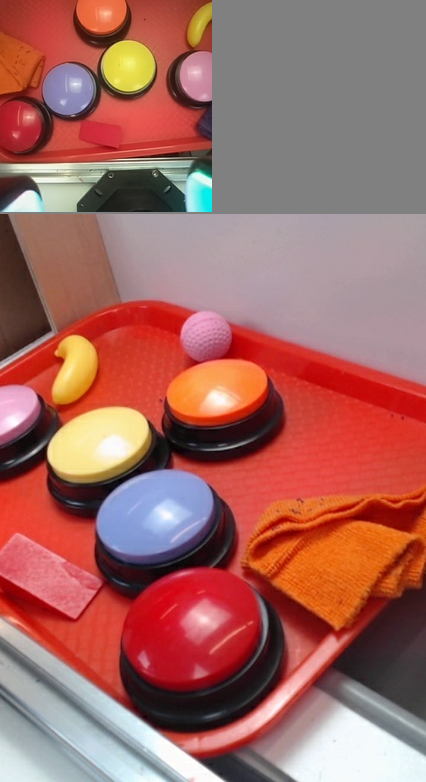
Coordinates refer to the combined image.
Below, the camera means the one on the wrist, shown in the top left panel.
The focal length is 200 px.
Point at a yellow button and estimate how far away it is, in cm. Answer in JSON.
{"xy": [127, 66], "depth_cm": 27.0}
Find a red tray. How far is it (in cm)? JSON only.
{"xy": [174, 136], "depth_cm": 30.1}
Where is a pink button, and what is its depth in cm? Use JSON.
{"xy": [202, 76], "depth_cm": 26.9}
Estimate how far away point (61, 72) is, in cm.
27.2
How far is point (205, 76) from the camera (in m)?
0.269
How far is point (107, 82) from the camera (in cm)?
27.7
